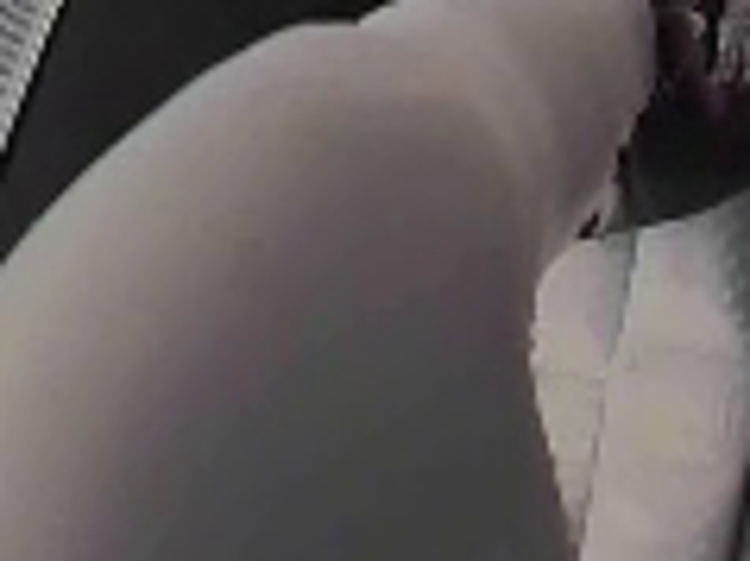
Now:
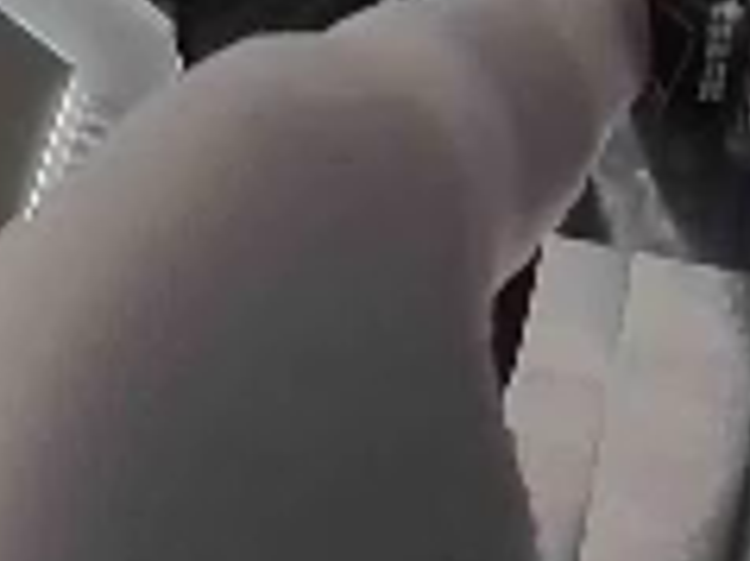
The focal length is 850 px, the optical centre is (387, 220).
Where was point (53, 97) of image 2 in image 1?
out of view
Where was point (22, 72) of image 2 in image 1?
out of view
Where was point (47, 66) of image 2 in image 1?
out of view
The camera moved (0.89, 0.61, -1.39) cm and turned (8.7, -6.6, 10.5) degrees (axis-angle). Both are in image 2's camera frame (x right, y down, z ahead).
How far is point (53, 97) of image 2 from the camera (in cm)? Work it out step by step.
Match in image 1: out of view, so can't triangulate
Estimated depth ≈ 148.8 cm
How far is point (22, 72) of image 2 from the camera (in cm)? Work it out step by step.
Match in image 1: out of view, so can't triangulate
Estimated depth ≈ 145.1 cm
